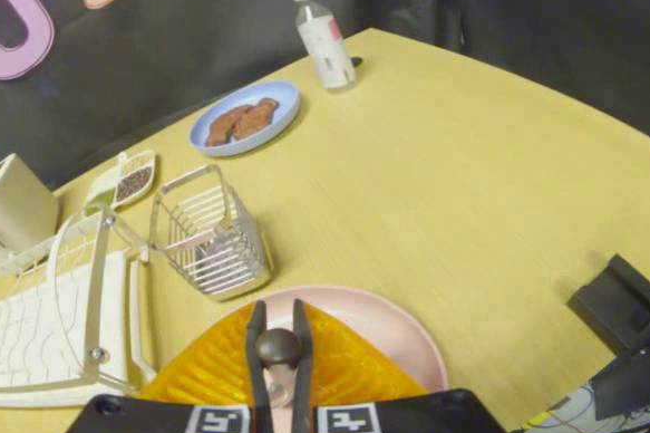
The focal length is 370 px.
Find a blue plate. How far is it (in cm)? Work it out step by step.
Location: (281, 92)
Endpoints: (193, 146), (297, 93)
Span in the image = √((297 − 193)² + (146 − 93)²) = 117 px
Actual span ≈ 21.7 cm
Distance from the camera = focal length × actual span ÷ span in the image = 370 × 21.7 ÷ 117 = 68.6 cm
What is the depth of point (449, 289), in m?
0.262
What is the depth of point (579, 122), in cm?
33.1
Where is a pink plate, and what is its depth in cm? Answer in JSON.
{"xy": [360, 309], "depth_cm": 26.9}
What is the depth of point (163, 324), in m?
0.347
